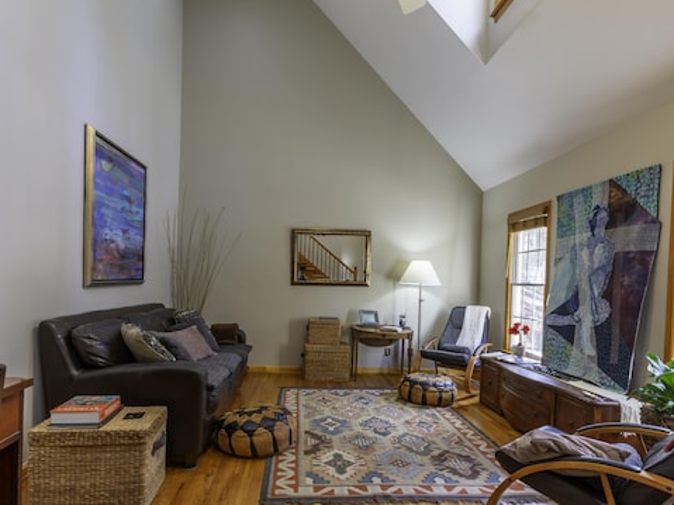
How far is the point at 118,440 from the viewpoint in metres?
1.84

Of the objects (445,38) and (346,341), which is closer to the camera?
(445,38)

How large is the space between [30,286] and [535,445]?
276cm

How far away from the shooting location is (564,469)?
1.56 meters

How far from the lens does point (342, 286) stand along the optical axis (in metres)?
4.98

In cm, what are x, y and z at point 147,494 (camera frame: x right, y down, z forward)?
(-96, 122, 188)

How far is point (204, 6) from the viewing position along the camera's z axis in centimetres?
492

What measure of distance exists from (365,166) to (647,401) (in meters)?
3.75

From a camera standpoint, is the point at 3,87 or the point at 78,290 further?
the point at 78,290

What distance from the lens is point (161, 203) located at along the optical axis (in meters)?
4.20

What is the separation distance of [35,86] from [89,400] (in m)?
1.82

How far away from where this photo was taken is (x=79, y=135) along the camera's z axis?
2.68 meters

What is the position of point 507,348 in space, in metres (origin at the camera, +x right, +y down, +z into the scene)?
(1.97, 1.12, 4.57)

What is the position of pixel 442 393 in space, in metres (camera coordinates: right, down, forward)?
(0.97, 1.31, 3.61)

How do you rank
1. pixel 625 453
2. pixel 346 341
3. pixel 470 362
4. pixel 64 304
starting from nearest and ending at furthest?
pixel 625 453 < pixel 64 304 < pixel 470 362 < pixel 346 341

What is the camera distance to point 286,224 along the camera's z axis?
4.95 metres

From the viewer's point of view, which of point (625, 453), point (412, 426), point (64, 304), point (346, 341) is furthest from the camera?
point (346, 341)

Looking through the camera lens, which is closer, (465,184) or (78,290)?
(78,290)

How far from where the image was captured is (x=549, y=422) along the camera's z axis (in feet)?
9.27

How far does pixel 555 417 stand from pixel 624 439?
1.48 feet

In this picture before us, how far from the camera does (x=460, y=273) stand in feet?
17.1

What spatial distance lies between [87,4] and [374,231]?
11.6ft

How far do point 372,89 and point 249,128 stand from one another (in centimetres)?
165
